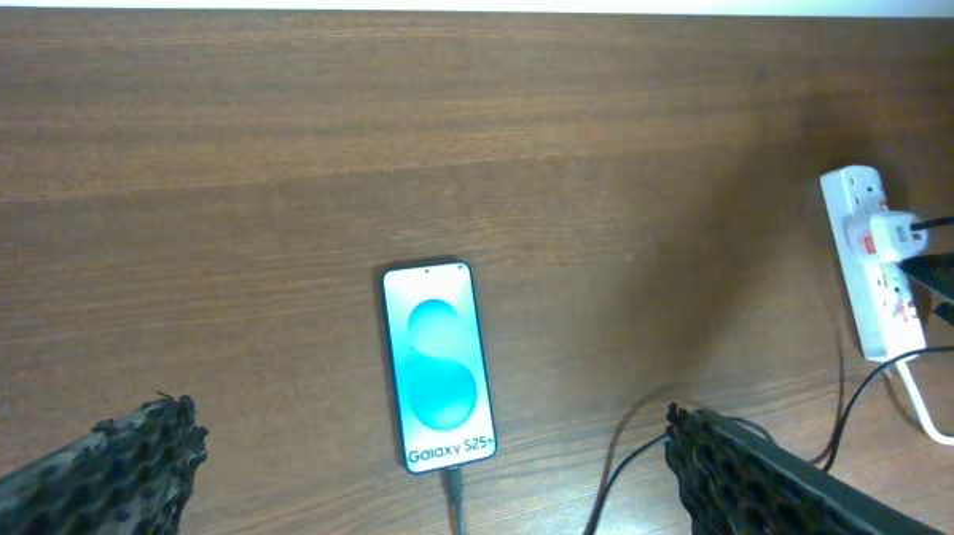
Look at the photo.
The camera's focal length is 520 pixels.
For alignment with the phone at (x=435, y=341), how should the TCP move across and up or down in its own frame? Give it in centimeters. 0.8 left, 17.5 down
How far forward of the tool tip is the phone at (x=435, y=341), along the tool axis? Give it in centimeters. 26.7
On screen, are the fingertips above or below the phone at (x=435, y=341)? below
